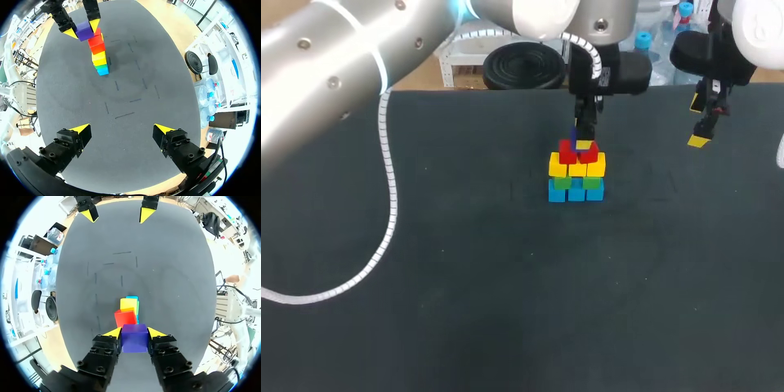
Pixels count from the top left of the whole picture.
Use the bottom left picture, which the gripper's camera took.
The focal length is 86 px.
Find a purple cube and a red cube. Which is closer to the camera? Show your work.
Purple cube: at (134, 338), depth ≈ 9.3 cm
Red cube: at (125, 317), depth ≈ 13.2 cm
Comparison: 9.3 < 13.2
Answer: purple cube
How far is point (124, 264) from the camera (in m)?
0.245
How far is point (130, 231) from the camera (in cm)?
24.2
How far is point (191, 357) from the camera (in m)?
0.246
